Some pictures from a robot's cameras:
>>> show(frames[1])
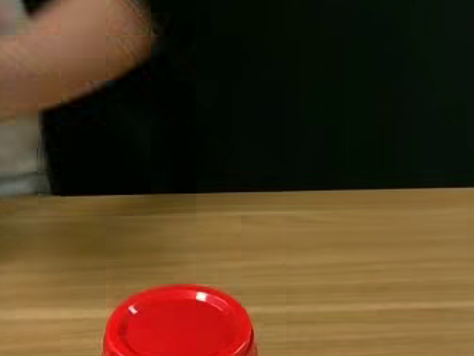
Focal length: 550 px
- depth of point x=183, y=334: 22.3cm
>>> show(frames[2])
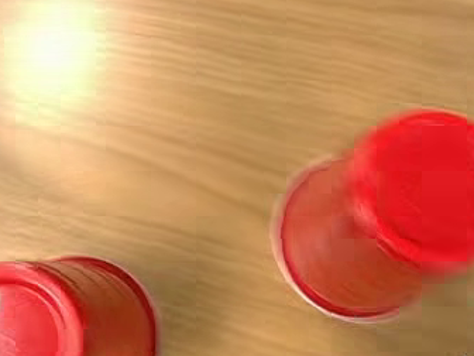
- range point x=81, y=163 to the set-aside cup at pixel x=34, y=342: 15.5cm
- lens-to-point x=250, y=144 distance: 33.6cm
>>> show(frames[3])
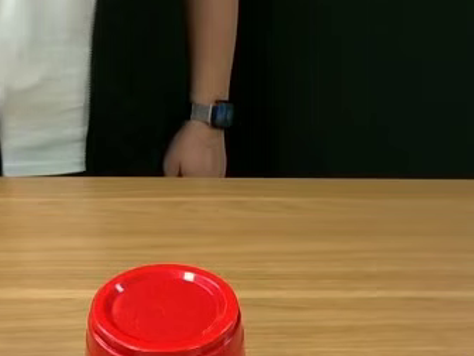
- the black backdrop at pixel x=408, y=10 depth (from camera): 84.4cm
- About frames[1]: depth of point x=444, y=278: 47.6cm
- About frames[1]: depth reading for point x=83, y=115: 65.2cm
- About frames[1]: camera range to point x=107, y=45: 54.1cm
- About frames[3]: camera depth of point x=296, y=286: 44.3cm
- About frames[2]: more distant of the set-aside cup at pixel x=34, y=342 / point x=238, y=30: Point x=238, y=30
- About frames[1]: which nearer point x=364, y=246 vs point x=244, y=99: Point x=364, y=246
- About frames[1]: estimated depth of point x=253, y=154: 85.0cm
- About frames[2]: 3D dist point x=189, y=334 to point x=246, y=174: 9.9cm
